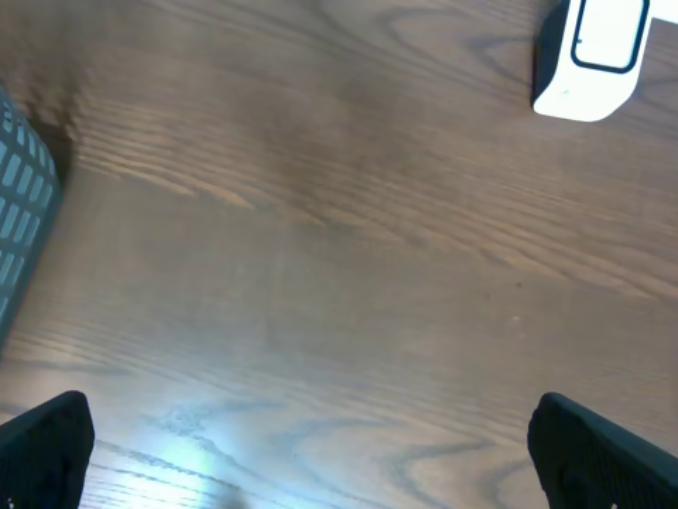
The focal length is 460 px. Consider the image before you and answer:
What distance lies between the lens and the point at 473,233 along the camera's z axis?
1.640 feet

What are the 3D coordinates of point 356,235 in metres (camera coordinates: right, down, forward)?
(0.017, -0.020, 0.478)

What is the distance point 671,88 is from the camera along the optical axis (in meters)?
0.57

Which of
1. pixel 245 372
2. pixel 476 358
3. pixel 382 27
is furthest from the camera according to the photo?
pixel 382 27

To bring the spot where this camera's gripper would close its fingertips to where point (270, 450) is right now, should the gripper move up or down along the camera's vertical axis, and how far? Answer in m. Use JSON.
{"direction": "down", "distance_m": 0.153}

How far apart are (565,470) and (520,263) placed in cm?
44.6

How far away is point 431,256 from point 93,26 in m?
0.43

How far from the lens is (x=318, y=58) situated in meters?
0.50

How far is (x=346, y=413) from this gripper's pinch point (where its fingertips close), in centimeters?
37.5

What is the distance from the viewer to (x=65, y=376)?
41.1 cm

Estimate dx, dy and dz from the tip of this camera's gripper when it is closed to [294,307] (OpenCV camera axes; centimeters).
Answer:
(-3.8, 1.9, 36.1)

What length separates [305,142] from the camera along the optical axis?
0.48 m

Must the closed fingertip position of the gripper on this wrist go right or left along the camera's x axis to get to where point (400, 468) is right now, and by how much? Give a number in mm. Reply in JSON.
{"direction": "right", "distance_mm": 66}

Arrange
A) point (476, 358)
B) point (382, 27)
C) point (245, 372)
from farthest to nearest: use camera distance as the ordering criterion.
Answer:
point (382, 27) → point (476, 358) → point (245, 372)

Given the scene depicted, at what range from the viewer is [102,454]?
16.04 inches

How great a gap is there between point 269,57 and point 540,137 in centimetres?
31.6

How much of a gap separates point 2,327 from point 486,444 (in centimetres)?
47.2

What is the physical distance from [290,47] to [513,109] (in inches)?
10.27

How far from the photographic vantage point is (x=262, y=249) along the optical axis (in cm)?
45.9

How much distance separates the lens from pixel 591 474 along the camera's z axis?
0.260 feet

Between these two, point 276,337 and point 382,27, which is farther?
point 382,27

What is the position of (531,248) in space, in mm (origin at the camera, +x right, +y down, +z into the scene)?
(207, -7, 509)

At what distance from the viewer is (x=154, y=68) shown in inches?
18.46

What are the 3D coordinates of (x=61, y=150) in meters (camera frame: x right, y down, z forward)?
(-0.278, -0.104, 0.440)

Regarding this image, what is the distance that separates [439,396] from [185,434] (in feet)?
0.82

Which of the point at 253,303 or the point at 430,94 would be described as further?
the point at 430,94

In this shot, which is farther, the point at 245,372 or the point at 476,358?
the point at 476,358
